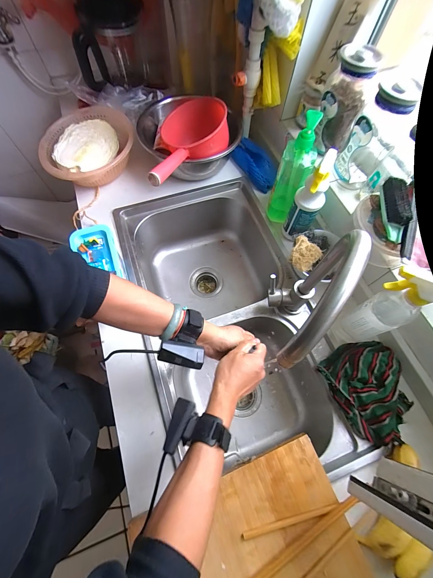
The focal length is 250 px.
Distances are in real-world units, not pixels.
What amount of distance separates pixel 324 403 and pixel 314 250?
0.373m

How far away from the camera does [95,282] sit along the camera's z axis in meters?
0.321

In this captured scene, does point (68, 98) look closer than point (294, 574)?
No

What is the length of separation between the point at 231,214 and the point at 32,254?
614mm

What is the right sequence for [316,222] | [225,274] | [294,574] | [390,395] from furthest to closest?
[225,274]
[316,222]
[390,395]
[294,574]

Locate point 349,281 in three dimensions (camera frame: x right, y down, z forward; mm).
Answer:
(132, -8, 245)

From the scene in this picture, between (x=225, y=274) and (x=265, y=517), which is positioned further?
(x=225, y=274)

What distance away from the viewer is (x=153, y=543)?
0.773 feet

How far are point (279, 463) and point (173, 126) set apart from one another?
0.811 meters

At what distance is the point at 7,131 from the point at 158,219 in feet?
2.776

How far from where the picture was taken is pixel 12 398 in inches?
7.32

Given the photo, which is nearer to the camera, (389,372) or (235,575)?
(235,575)

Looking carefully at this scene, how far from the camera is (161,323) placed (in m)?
0.376

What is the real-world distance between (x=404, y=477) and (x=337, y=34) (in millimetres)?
777

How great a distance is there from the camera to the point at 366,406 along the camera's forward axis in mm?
474

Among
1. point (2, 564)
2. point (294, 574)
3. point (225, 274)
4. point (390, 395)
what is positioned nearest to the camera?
point (2, 564)

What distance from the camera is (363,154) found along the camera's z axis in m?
0.515

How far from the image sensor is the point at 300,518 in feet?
1.330

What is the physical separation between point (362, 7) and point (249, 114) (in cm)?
29.3

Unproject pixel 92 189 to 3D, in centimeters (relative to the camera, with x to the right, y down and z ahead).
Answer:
(-36.1, -29.0, 70.9)

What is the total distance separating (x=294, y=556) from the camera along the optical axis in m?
0.385

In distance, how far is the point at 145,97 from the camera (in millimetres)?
716

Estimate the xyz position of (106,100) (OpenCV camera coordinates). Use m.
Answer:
(-0.335, -0.572, 0.740)
